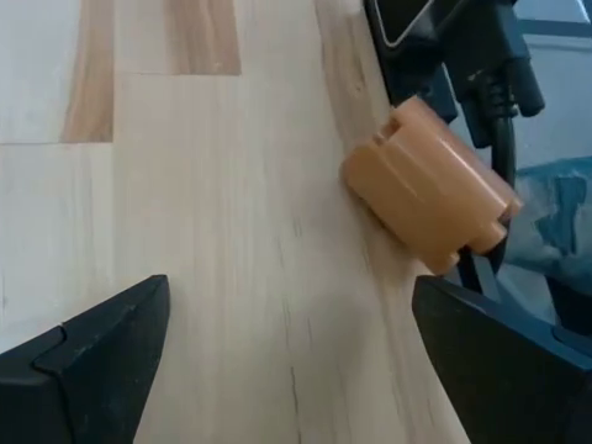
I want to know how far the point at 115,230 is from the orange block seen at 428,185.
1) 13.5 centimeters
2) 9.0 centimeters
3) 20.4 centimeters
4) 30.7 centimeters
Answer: 2
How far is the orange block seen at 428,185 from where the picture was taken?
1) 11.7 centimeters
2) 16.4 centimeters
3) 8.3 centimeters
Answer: 1
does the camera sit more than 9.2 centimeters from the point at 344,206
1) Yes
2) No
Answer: 1
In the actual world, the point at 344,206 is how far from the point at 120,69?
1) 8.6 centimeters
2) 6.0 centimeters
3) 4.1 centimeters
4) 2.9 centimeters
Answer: 1
